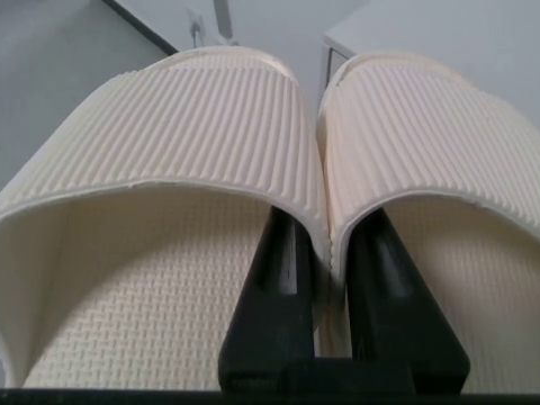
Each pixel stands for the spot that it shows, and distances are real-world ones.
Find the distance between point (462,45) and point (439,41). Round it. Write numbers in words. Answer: One inch
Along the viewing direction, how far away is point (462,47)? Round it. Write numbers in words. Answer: Fifteen inches
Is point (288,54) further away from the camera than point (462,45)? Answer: Yes
